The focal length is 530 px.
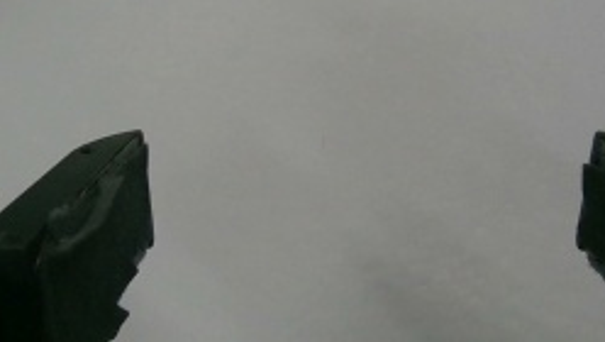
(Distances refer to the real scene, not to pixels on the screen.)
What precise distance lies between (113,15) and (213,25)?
44 mm

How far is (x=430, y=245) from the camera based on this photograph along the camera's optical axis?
164mm

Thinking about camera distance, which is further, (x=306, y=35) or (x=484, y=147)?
(x=306, y=35)

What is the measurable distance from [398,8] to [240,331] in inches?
5.26

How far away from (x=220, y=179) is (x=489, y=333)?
9.6 cm

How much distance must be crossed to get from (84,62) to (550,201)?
179mm

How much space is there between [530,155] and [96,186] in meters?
0.141

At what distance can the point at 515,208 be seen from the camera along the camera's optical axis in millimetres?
166

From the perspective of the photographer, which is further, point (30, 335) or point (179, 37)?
point (179, 37)

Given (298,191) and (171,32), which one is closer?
(298,191)

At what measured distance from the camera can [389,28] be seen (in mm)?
203

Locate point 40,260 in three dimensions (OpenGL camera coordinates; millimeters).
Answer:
(-31, -11, -65)

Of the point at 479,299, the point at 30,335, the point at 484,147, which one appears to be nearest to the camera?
the point at 30,335

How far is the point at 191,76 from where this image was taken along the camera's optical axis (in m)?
0.202

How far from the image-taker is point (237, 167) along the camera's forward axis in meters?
0.183

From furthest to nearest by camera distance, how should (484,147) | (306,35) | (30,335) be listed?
(306,35) → (484,147) → (30,335)

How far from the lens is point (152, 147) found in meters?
0.190

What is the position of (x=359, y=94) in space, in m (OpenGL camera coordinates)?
(0.021, 0.028, -0.191)

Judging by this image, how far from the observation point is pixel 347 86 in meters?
0.193

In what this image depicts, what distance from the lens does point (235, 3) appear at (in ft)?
0.711

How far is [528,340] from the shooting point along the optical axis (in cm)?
14.9

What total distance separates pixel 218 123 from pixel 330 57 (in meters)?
0.049

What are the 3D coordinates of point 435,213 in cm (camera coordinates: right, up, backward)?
(4.2, -1.3, -16.8)
